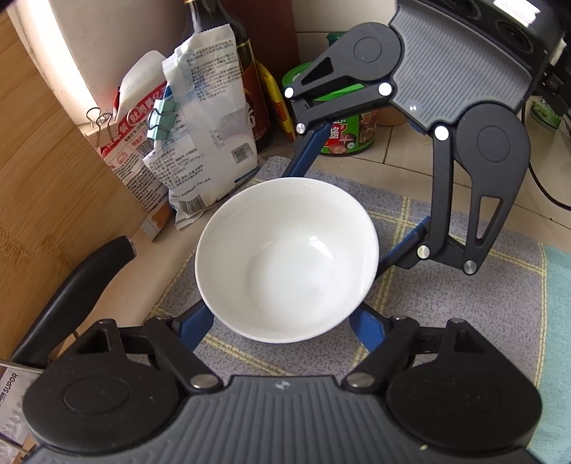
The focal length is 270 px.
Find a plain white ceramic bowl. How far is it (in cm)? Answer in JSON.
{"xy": [287, 259], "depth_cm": 17.8}
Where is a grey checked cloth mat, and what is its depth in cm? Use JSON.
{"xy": [464, 303], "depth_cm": 16.2}
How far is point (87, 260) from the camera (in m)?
0.145
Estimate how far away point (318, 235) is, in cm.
17.8
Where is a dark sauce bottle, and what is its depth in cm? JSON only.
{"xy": [246, 71], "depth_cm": 21.9}
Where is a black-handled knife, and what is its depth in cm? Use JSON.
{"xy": [71, 293], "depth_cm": 13.3}
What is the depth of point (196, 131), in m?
0.207
